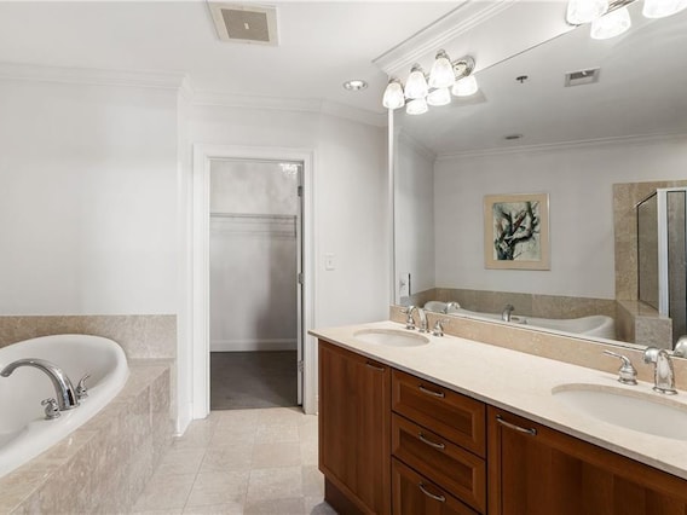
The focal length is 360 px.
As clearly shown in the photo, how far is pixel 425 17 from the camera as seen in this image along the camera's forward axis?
1865 mm

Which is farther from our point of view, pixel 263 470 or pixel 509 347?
pixel 263 470

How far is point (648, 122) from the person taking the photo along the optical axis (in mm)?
1271

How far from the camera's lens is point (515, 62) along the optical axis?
1.69 meters

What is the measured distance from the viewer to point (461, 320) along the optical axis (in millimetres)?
1863

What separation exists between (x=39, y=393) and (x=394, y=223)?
7.70 ft

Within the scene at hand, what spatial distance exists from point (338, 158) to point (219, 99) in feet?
3.26

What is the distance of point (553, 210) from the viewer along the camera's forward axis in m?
1.52

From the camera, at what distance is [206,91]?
105 inches

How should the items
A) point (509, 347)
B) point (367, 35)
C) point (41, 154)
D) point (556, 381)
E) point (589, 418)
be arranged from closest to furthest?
point (589, 418) → point (556, 381) → point (509, 347) → point (367, 35) → point (41, 154)

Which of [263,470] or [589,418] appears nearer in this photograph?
[589,418]

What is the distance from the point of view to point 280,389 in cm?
336

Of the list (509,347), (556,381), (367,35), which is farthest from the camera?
(367,35)

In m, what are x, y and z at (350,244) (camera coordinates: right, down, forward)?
(0.05, -0.10, 2.94)

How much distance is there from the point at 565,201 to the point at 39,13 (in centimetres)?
269

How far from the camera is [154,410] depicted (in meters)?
2.10

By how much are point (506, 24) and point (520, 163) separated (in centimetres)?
68

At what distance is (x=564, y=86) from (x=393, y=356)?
130 centimetres

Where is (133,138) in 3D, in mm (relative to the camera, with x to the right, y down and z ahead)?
(-1441, -817, 2468)

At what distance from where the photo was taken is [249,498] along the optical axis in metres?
1.85

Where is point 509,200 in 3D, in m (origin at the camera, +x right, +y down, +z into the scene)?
(0.77, -0.27, 1.69)

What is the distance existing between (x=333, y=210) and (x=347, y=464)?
1803 mm

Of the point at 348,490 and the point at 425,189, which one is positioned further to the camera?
the point at 425,189
